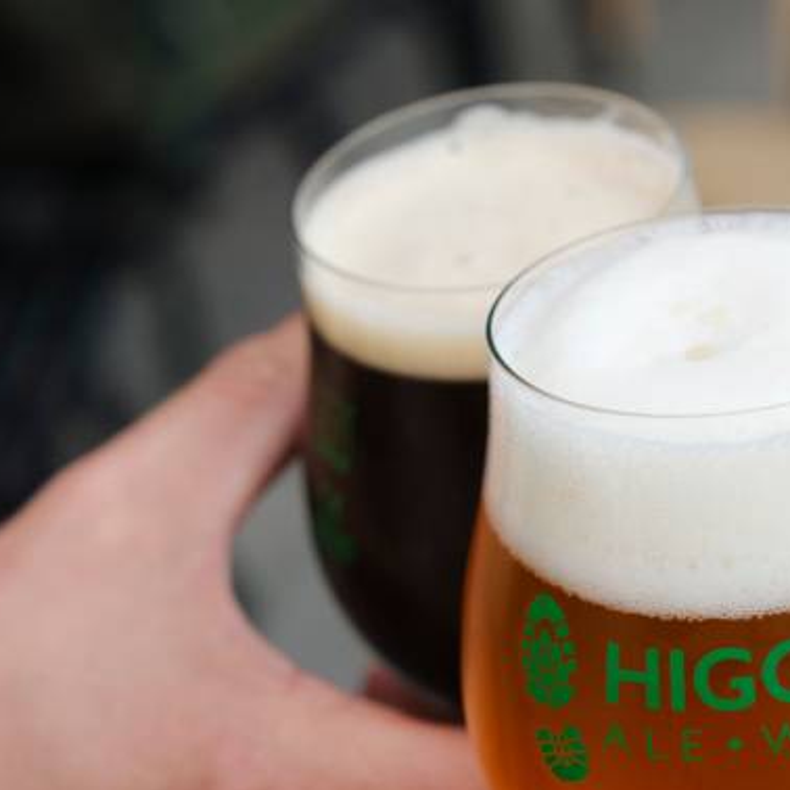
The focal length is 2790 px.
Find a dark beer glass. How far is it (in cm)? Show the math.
Location: (425, 329)
Edges: (350, 617), (519, 84)
Size in pixels = sqrt((519 - 350)**2 + (617 - 84)**2) = 559 px
Actual size ~ 10.3 cm
Depth = focal length * actual size / size in pixels = 2790 * 10.3 / 559 = 51.4 cm
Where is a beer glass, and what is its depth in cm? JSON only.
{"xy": [747, 613], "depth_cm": 40.0}
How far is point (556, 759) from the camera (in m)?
0.417
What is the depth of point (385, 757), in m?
0.489
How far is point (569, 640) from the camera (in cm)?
41.0
